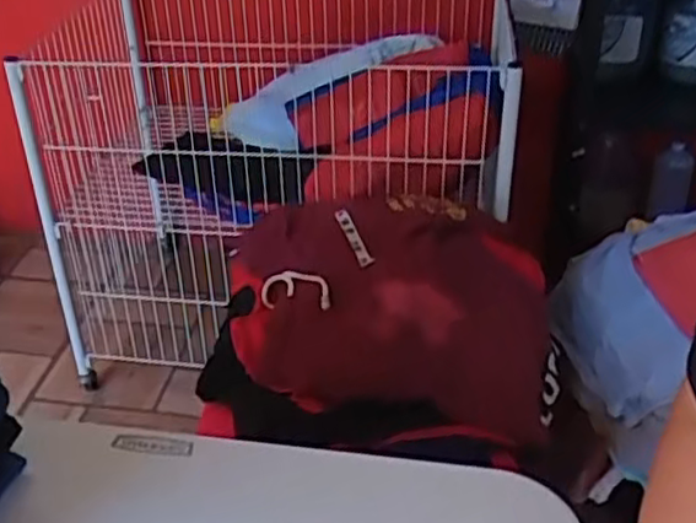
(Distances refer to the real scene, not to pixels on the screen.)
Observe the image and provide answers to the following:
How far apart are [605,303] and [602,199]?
19.99 inches

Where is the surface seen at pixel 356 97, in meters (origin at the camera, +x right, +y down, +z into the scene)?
(0.016, -0.307, 1.549)

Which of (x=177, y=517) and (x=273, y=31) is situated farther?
(x=273, y=31)

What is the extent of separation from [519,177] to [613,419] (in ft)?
1.439

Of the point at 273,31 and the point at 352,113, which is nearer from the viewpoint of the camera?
the point at 352,113

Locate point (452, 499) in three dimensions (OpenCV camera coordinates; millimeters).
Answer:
(88, 201, 720)

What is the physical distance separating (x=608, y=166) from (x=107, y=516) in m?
1.338

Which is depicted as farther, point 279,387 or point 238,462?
point 279,387

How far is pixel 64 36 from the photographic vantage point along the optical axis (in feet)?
5.763

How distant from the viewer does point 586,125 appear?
1642 millimetres

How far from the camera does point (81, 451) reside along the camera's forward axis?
2.437ft

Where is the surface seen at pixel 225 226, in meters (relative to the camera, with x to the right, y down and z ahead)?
(-0.232, -0.066, 1.551)

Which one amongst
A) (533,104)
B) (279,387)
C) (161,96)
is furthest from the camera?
(161,96)

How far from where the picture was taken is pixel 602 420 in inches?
50.58

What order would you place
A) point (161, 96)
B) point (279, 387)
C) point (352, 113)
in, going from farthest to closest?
1. point (161, 96)
2. point (352, 113)
3. point (279, 387)

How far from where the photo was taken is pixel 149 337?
2003mm

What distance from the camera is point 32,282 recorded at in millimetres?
2168

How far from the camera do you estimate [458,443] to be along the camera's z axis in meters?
1.146

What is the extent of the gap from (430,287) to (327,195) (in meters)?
0.343

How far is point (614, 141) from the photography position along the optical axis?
1738 mm

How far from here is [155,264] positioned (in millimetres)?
2071

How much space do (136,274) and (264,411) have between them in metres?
1.047

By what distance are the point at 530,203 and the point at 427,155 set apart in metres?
0.241
